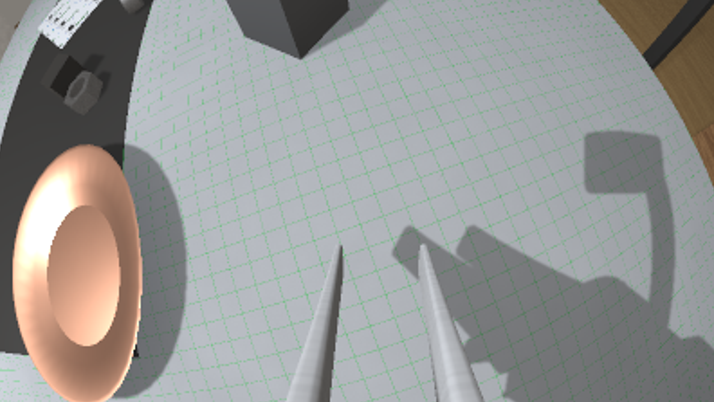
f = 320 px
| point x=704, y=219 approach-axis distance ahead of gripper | 2 cm |
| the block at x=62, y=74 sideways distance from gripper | 27 cm to the left |
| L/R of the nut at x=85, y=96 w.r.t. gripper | left |
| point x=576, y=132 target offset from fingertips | 11 cm to the right, 3 cm up, 7 cm forward |
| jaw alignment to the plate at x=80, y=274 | 19 cm to the left, 4 cm down |
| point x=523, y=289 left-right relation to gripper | right |
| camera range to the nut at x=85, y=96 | 17 cm |
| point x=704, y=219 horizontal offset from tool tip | 23 cm to the right |
